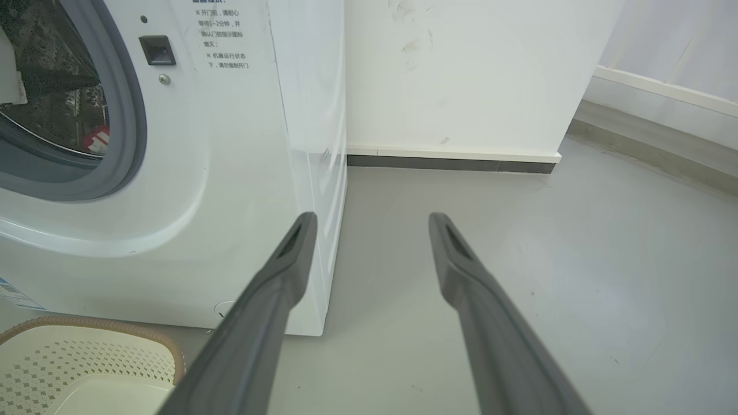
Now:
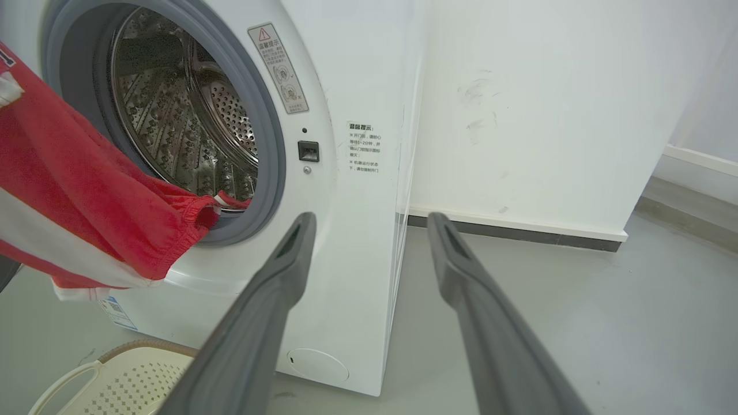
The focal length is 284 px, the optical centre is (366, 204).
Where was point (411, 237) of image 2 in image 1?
[354, 177]
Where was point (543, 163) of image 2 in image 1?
[481, 86]
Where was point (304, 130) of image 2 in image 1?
[144, 19]
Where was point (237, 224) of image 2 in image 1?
[102, 169]
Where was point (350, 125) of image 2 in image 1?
[194, 0]
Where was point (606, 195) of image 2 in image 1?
[542, 116]
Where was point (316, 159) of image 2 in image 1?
[171, 61]
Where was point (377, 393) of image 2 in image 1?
[319, 333]
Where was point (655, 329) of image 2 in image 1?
[583, 241]
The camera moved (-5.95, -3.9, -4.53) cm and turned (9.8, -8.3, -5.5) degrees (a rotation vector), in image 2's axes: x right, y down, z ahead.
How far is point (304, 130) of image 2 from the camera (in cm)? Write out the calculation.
In image 1: (144, 19)
Lens distortion: too large to triangulate
Depth by eye ≈ 29.6 cm
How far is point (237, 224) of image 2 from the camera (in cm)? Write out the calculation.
In image 1: (102, 169)
Lens distortion: too large to triangulate
Depth by eye ≈ 38.6 cm
